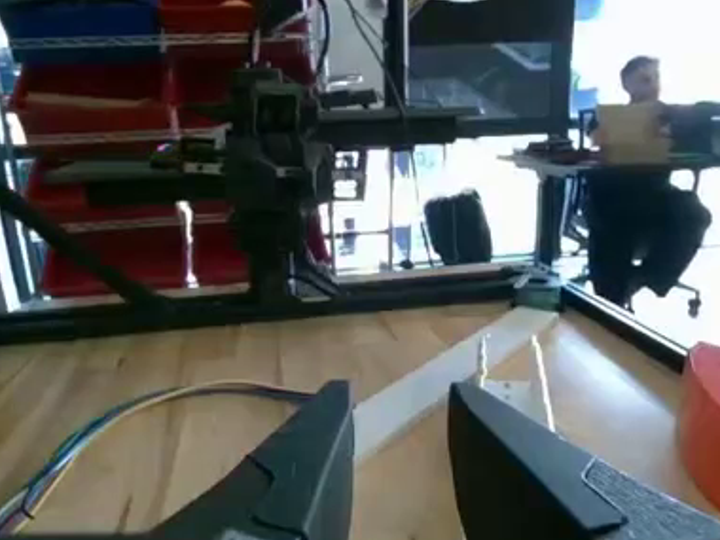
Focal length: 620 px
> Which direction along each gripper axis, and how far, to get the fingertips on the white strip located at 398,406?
right: 2.9 centimetres; down: 19.6 centimetres; forward: 34.0 centimetres
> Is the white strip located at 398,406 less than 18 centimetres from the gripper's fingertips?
no
